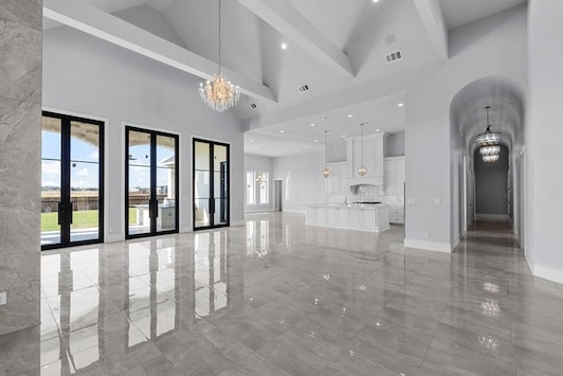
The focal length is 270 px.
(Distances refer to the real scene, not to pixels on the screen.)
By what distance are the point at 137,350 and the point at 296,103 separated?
25.5 ft

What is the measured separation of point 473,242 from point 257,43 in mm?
7846

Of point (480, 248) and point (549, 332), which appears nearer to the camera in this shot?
point (549, 332)

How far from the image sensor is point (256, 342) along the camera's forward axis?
2273 millimetres

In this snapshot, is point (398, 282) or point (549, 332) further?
point (398, 282)

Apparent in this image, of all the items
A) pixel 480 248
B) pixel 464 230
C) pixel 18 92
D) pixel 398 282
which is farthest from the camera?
pixel 464 230

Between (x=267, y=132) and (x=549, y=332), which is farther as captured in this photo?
(x=267, y=132)

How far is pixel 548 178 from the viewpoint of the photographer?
4222 millimetres

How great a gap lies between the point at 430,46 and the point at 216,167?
7054 millimetres

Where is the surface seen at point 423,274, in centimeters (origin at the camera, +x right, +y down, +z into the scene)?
(220, 136, 429)

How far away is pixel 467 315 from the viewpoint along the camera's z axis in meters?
2.90

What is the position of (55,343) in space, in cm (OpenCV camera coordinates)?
(-195, 134, 218)

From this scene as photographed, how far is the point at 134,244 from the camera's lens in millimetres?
6537

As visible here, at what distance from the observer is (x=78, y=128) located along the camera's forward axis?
20.9ft

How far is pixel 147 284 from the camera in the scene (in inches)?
145

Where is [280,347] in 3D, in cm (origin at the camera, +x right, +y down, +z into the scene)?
(-1, 132, 220)

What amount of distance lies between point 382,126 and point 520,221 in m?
4.85

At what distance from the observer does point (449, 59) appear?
5.90m

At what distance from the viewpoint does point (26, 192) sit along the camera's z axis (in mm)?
2392

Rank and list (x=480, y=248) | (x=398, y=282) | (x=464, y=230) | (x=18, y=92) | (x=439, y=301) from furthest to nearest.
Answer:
(x=464, y=230) > (x=480, y=248) > (x=398, y=282) > (x=439, y=301) > (x=18, y=92)

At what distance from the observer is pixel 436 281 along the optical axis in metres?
3.99

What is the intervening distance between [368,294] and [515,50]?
530 cm

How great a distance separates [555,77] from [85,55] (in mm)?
9123
